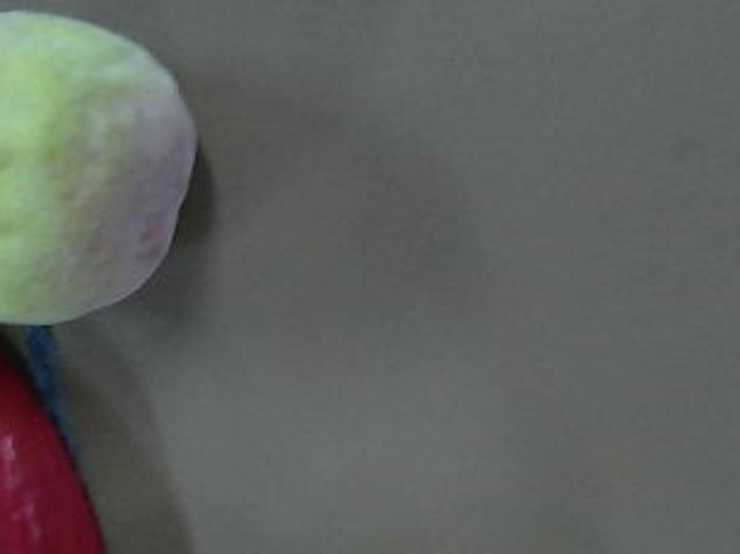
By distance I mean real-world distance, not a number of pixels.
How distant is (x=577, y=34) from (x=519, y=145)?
1.23 inches

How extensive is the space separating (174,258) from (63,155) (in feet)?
0.215

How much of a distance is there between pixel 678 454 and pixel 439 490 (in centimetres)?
6.3

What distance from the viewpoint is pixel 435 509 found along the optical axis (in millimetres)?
294

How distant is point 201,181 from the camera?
312 mm

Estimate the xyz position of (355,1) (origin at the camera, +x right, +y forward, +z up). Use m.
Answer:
(-0.004, 0.295, 0.073)

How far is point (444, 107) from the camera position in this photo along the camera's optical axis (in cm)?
28.8

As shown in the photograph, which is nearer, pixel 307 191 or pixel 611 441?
pixel 611 441

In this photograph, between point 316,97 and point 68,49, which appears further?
point 316,97

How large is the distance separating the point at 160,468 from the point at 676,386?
145mm

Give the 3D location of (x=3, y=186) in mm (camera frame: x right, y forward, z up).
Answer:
(-81, 254, 20)

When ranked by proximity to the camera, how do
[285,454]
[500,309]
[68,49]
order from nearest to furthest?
1. [68,49]
2. [500,309]
3. [285,454]

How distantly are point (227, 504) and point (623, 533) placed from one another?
0.356ft

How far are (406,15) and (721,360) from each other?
0.120 m

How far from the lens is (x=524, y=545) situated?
11.28 inches

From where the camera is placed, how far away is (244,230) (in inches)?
12.14

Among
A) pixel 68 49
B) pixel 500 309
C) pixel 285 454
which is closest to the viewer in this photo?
pixel 68 49

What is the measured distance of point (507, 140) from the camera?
28.3 cm

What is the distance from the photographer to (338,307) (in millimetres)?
300

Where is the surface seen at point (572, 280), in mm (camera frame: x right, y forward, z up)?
(51, 279, -1)

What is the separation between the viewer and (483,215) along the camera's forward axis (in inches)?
11.26

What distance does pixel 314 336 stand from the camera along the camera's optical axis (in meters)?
0.303

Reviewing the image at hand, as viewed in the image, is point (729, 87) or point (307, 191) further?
point (307, 191)
